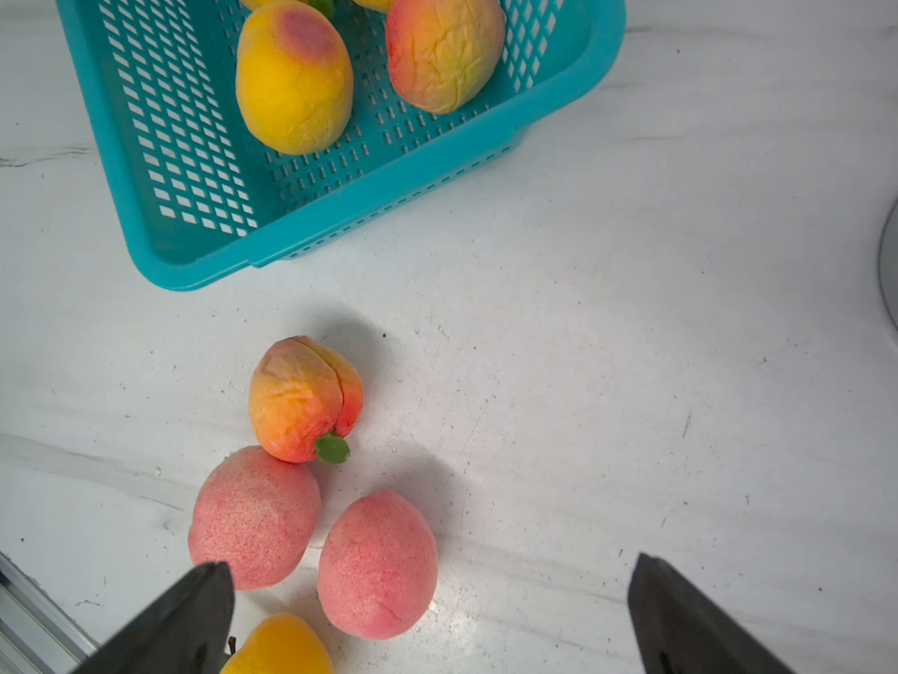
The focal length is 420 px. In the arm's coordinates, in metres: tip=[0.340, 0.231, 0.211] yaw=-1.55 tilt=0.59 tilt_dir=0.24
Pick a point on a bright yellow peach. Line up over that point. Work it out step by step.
Bright yellow peach: at (444, 32)
Where the gripper would land: (470, 461)
Error right in the picture ≈ -0.009 m
Error up in the picture ≈ 0.227 m
Picture right, in the arm's axes = (cos(yaw), sin(yaw)) = (cos(-1.55), sin(-1.55)) = (0.021, -1.000)
Picture up, in the arm's axes = (-sin(yaw), cos(yaw)) = (1.000, 0.021)
Move = error right × picture right + error up × picture up = -0.009 × (0.021, -1.000) + 0.227 × (1.000, 0.021) = (0.227, 0.014) m
Target = tip + move = (0.340, 0.231) + (0.227, 0.014) = (0.567, 0.245) m
Distance to move = √(0.227² + 0.014²) = 0.227 m
Already lined up (within 0.02 m)? 0.227 ≥ 0.02, so no
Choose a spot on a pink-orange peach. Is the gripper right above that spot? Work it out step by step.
Pink-orange peach: at (377, 567)
Where the gripper would land: (470, 461)
Error right in the picture ≈ -0.048 m
Error up in the picture ≈ -0.046 m
Picture right, in the arm's axes = (cos(yaw), sin(yaw)) = (cos(-1.55), sin(-1.55)) = (0.021, -1.000)
Picture up, in the arm's axes = (-sin(yaw), cos(yaw)) = (1.000, 0.021)
Move = error right × picture right + error up × picture up = -0.048 × (0.021, -1.000) + (-0.046) × (1.000, 0.021) = (-0.047, 0.047) m
Target = tip + move = (0.340, 0.231) + (-0.047, 0.047) = (0.293, 0.278) m
Distance to move = √((-0.047)² + 0.047²) = 0.066 m
Lined up (within 0.02 m)? 0.066 ≥ 0.02, so no
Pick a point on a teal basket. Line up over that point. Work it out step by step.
Teal basket: at (220, 203)
Where the gripper would land: (470, 461)
Error right in the picture ≈ -0.162 m
Error up in the picture ≈ 0.158 m
Picture right, in the arm's axes = (cos(yaw), sin(yaw)) = (cos(-1.55), sin(-1.55)) = (0.021, -1.000)
Picture up, in the arm's axes = (-sin(yaw), cos(yaw)) = (1.000, 0.021)
Move = error right × picture right + error up × picture up = -0.162 × (0.021, -1.000) + 0.158 × (1.000, 0.021) = (0.155, 0.165) m
Target = tip + move = (0.340, 0.231) + (0.155, 0.165) = (0.495, 0.396) m
Distance to move = √(0.155² + 0.165²) = 0.226 m
Already lined up (within 0.02 m)? 0.226 ≥ 0.02, so no
